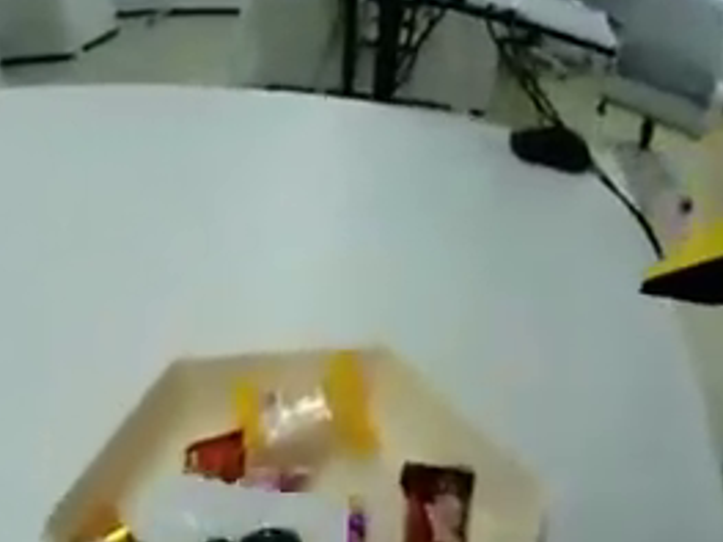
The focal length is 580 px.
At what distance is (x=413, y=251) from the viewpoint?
0.450 metres

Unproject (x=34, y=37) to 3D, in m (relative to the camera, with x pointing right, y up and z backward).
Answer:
(-2.190, 1.788, -3.454)

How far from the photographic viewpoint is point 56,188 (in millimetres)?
501

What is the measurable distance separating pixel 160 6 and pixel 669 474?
15.920ft

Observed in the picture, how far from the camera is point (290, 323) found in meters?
0.371

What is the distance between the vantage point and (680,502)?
0.941ft

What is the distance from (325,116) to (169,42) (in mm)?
3677

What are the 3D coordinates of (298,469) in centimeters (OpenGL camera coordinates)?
(-2.9, -9.3, -26.4)

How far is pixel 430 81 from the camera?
8.540ft

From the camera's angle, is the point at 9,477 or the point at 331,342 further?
the point at 331,342

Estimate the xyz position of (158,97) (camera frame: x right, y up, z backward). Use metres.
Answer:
(-0.253, 0.235, -0.708)

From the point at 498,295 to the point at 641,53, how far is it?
2.553 metres

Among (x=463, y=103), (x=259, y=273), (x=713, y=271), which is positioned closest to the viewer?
(x=713, y=271)

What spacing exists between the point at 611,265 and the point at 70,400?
1.414 feet

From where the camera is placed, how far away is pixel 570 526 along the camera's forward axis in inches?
10.62

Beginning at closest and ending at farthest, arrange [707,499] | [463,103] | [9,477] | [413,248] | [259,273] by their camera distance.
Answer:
1. [9,477]
2. [707,499]
3. [259,273]
4. [413,248]
5. [463,103]

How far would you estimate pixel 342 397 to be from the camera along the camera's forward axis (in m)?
0.290

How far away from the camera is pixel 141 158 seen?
555mm

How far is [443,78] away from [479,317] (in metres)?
2.408

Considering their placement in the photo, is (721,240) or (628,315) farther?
(628,315)

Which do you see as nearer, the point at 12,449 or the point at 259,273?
the point at 12,449

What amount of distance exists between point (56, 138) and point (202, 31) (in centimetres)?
386.3

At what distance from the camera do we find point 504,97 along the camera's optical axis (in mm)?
3088
